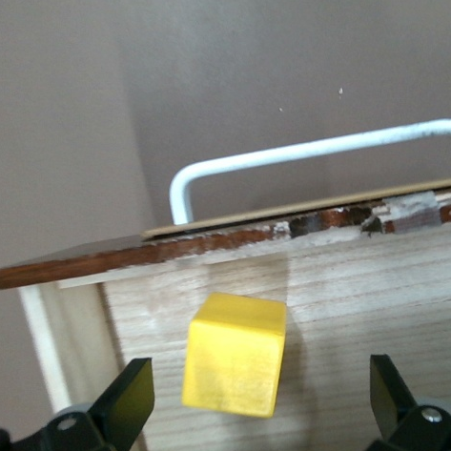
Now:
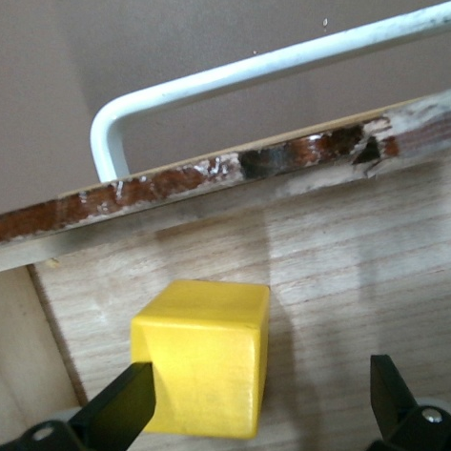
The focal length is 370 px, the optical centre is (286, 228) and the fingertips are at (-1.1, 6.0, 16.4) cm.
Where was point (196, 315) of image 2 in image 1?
[237, 322]
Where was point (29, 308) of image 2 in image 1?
[96, 311]
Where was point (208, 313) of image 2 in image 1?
[245, 321]
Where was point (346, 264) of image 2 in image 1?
[347, 294]
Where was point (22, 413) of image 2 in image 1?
[91, 392]
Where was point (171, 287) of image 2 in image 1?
[211, 301]
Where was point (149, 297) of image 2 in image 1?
[191, 309]
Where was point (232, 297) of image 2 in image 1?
[261, 310]
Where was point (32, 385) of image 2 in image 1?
[97, 372]
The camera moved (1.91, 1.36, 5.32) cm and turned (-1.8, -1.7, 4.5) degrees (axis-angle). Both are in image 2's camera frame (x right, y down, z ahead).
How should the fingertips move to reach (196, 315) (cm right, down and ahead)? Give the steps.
Same point in image 1: (237, 322)
Lens distortion: small
Without the rotation = (237, 322) rotated by (1.8, 1.7, -4.5) degrees = (255, 313)
Shift in x = 255 - 196 = 59 px
Pixels from centre = 255 - 286 = -31 px
Depth = (focal length · move right - pixels from centre · move ahead) / shift = (370 · 1.91 - (-31) · 5.32) / 59 = (706.7 - (-164.92)) / 59 = 871.62 / 59 = 14.8 cm
Right of the camera = (x - centre x) · depth / focal length = (196 - 286) · 14.8 / 370 = -3.6 cm
Down from the camera = (y - centre y) · depth / focal length = (315 - 228) · 14.8 / 370 = 3.5 cm
Offset = (right, down, depth) - fingertips = (-3.6, 3.5, 14.8) - (-1.1, 6.0, 16.4) = (-2.5, -2.5, -1.6) cm
Between the fingers? no
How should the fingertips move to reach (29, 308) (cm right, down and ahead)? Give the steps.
Same point in image 1: (96, 311)
Lens distortion: small
Without the rotation = (96, 311) rotated by (1.8, 1.7, -4.5) degrees = (117, 312)
Shift in x = 117 - 29 = 88 px
Pixels from centre = 117 - 286 = -169 px
Depth = (focal length · move right - pixels from centre · move ahead) / shift = (370 · 1.91 - (-169) · 5.32) / 88 = (706.7 - (-899.08)) / 88 = 1605.78 / 88 = 18.2 cm
Right of the camera ≈ -12.8 cm
Down from the camera ≈ 4.0 cm
Offset = (right, down, depth) - fingertips = (-12.8, 4.0, 18.2) - (-1.1, 6.0, 16.4) = (-11.7, -2.0, 1.8) cm
Between the fingers? no
